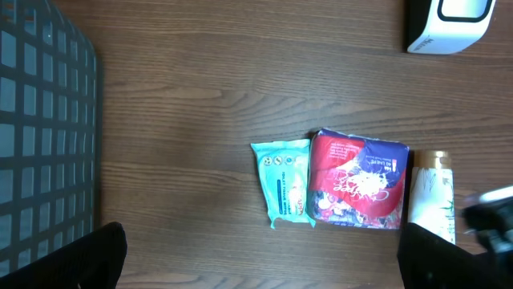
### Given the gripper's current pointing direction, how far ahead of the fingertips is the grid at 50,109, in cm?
17.7

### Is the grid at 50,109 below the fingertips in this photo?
No

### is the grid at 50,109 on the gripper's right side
No

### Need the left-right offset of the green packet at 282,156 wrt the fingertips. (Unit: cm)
3.6 right

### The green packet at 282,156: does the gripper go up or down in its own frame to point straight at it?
down

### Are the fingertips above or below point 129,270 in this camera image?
Above

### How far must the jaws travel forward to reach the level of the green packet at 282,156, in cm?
26.2

